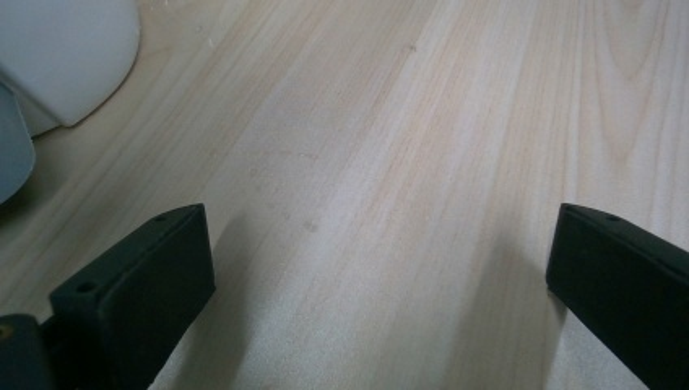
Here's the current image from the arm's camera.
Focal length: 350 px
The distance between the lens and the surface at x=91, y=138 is 119 mm.
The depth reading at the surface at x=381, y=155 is 117 mm.
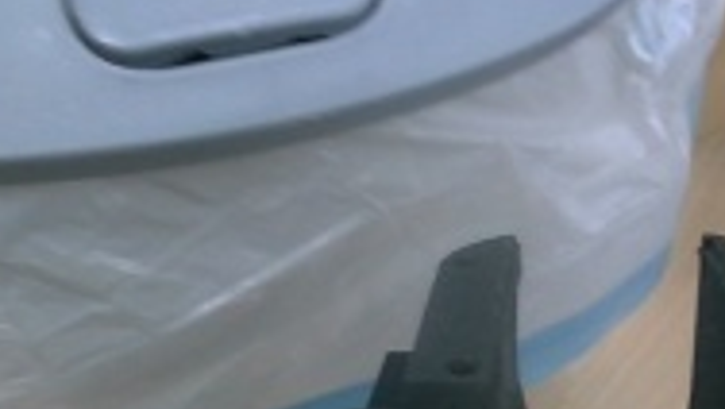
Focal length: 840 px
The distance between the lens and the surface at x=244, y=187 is 126 mm.
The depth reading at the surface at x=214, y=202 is 126 mm.
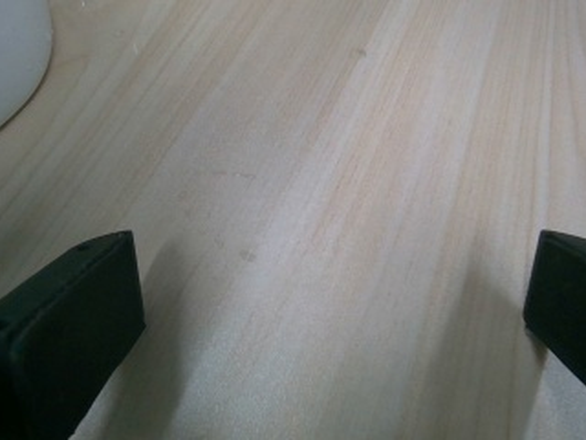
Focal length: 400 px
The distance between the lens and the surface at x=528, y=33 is 145 mm.
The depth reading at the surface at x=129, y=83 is 132 mm.
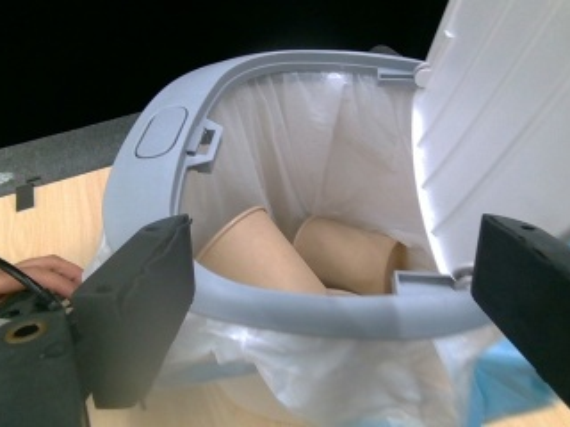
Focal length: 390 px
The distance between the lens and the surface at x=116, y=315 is 66 mm.
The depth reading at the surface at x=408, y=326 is 137 mm.
